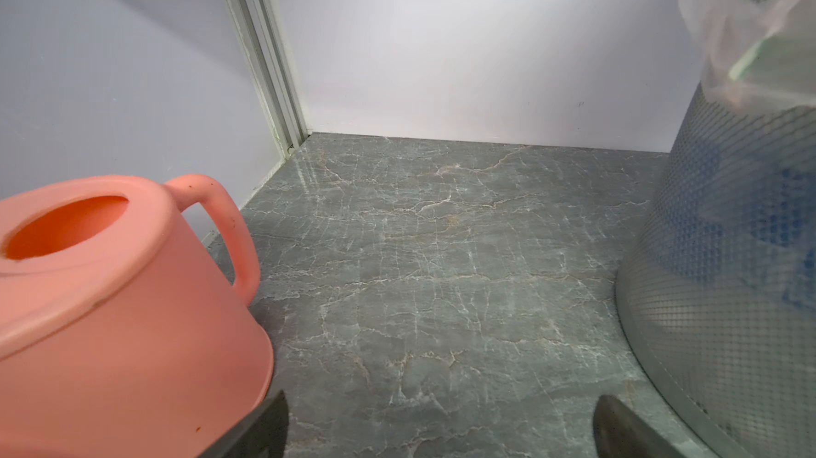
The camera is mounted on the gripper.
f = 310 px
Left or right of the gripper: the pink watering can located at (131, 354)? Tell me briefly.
Pretty sure it's left.
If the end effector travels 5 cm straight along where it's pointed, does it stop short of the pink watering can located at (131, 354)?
No
